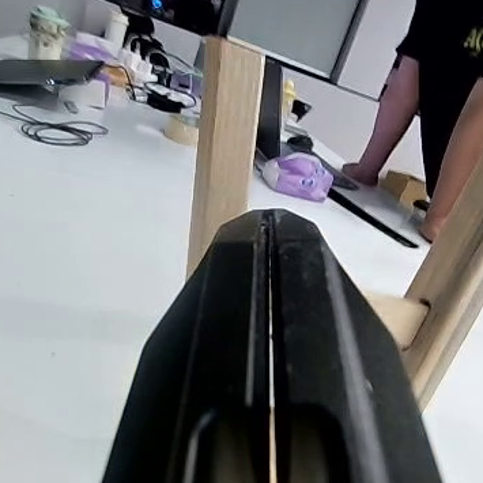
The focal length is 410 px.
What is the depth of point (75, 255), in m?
0.40
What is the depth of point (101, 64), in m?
0.97
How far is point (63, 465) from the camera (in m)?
0.22
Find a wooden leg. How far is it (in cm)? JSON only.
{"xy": [234, 68], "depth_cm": 15.4}
